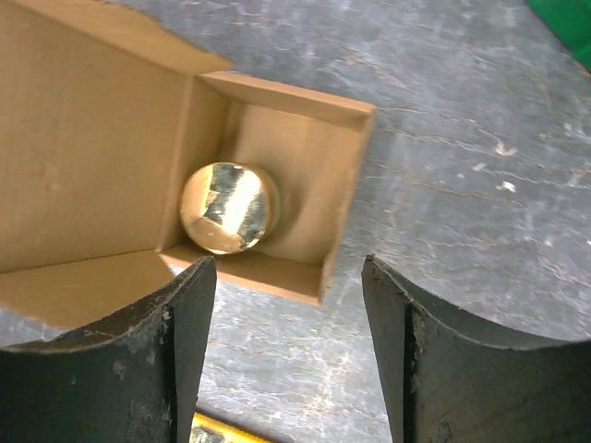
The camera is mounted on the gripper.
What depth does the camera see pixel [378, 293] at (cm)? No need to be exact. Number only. 12
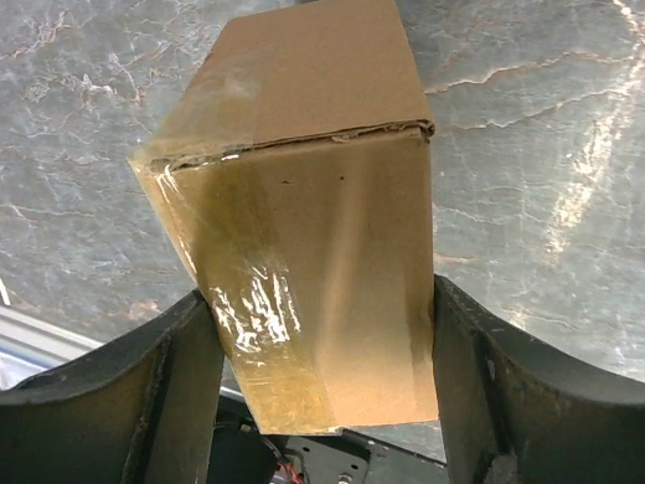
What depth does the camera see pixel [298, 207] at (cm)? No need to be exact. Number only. 11
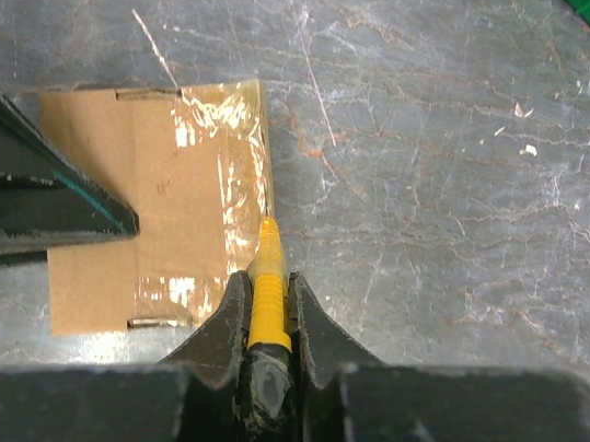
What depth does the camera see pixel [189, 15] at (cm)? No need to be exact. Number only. 25
